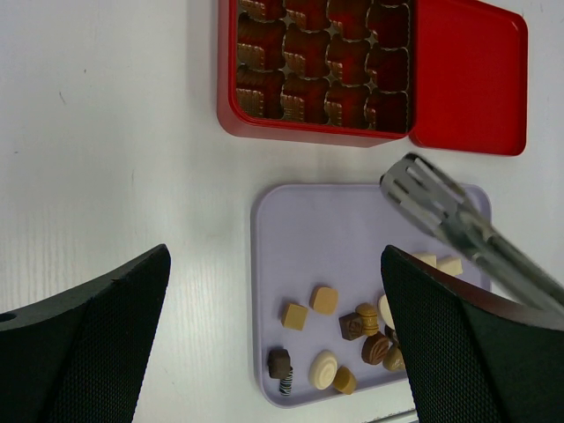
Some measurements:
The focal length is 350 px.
Question: I want to know how far the lilac tray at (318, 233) is from the camera.
Answer: around 35.8 cm

Question: quick check: the lid left or right of the tool tip
Answer: right

Question: Would you say the red box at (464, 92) is less than 20 cm from the gripper's fingertips?
Answer: nope

Question: Which way must you shift to be aligned with the lilac tray: left or right?
Answer: right

Question: If the end effector travels 45 cm straight along where it's pointed, does it stop short of the lid?
Answer: nope

